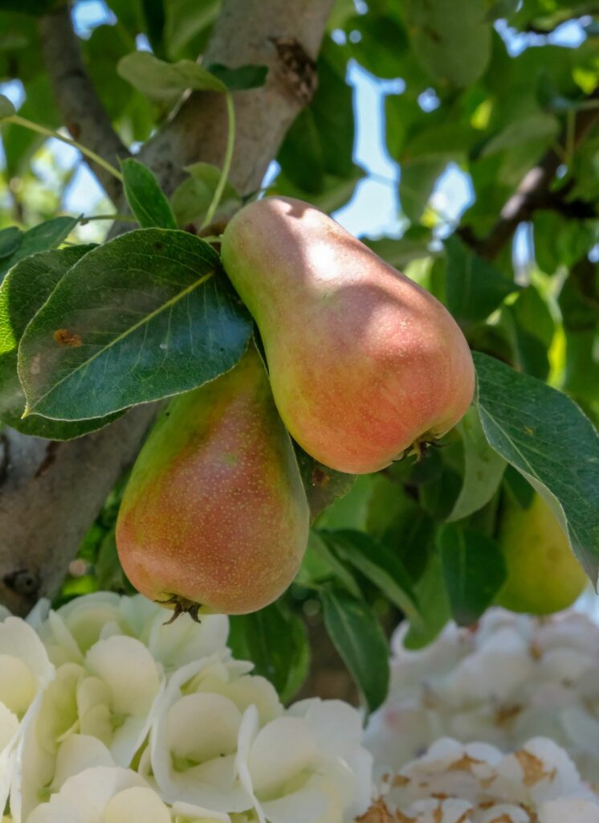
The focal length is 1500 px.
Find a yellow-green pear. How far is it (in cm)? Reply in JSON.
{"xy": [537, 560], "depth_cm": 72.6}
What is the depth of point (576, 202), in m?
0.909
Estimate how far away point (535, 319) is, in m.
0.937
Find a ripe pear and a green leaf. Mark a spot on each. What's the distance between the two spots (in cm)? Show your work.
Ripe pear: pixel (344, 338), depth ≈ 42.7 cm
Green leaf: pixel (132, 328), depth ≈ 46.7 cm
Difference in the image plane ≈ 6.5 cm
Depth difference = 46.7 − 42.7 = 4.0 cm
Straight-line distance = √(difference in the image plane² + depth difference²) = √(6.5² + 4.0²) = 7.6 cm
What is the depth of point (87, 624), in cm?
55.5
